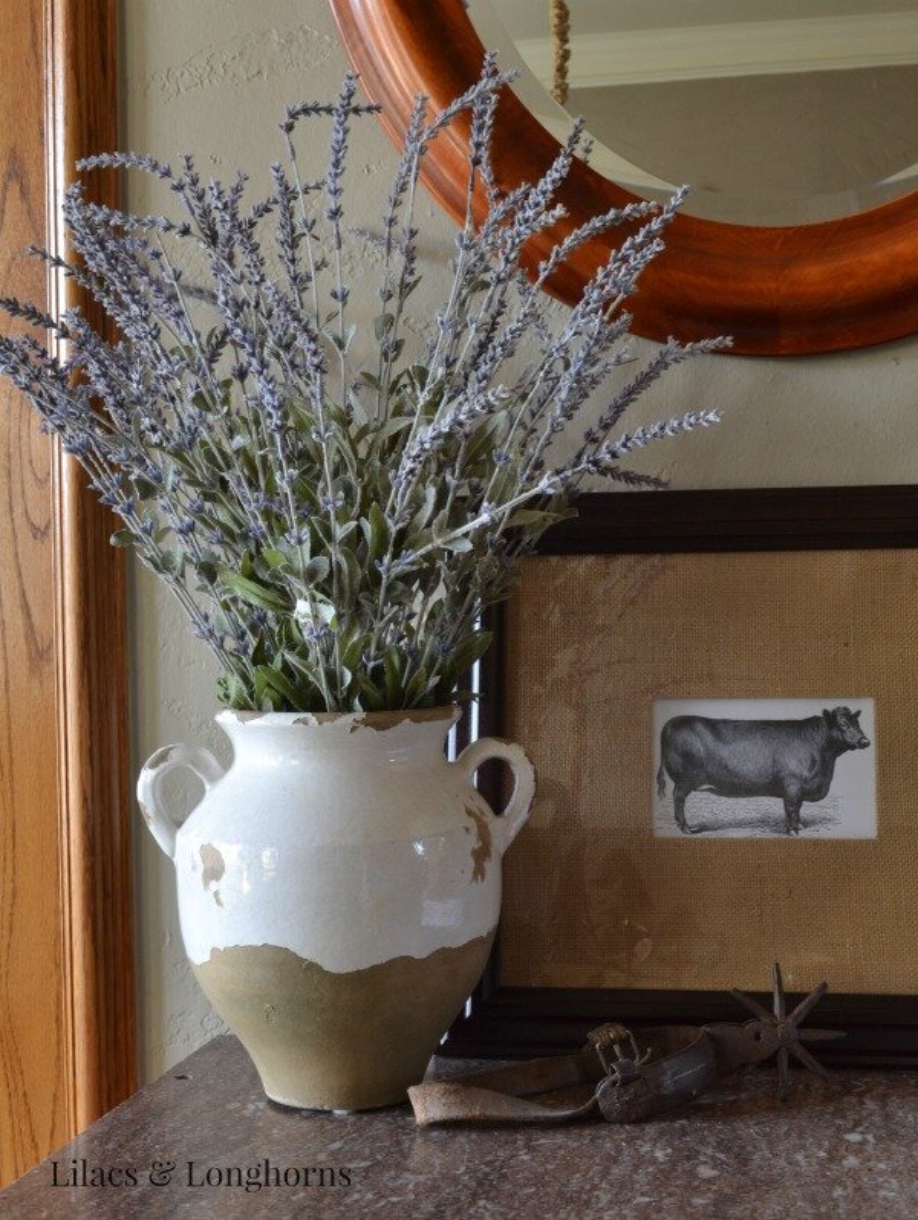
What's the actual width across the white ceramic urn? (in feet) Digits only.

0.8

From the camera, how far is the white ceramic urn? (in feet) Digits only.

3.8

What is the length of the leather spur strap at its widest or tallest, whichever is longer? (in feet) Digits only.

0.6

